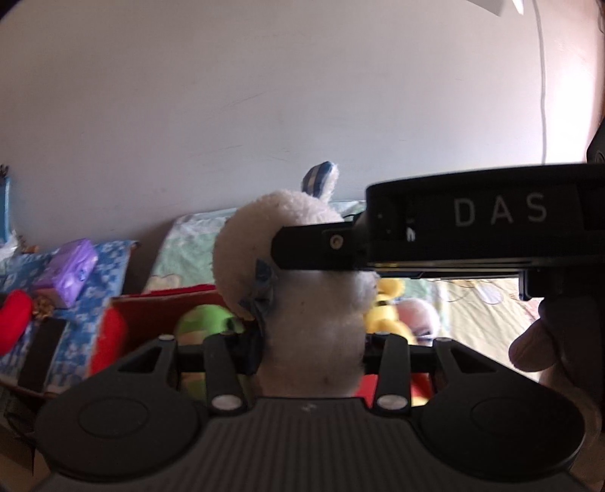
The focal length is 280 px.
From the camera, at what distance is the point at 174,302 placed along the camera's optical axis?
0.901 ft

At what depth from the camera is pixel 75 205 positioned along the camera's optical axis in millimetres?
571

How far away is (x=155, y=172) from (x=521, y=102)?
3.725ft

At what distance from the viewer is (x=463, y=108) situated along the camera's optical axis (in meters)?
0.648

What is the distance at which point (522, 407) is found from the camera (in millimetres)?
47

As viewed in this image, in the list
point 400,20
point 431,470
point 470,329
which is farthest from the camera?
point 400,20

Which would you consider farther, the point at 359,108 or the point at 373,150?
the point at 373,150

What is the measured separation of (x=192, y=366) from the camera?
9.1 centimetres

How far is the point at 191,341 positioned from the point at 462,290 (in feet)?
1.537

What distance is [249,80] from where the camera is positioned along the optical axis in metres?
0.529

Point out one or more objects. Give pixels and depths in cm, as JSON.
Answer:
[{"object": "green plush", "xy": [206, 322], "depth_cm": 24.6}, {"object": "red box", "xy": [159, 303], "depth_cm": 27.1}]

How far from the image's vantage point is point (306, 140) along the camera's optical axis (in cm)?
63.7

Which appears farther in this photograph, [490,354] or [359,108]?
[359,108]

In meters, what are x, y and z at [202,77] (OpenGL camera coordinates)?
(-0.239, 0.384, -0.498)

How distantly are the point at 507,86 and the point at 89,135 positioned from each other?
1202 millimetres

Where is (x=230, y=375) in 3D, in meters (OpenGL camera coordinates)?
(-0.023, -0.036, -0.074)

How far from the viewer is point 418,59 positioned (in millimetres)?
552

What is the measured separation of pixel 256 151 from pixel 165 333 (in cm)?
47.3
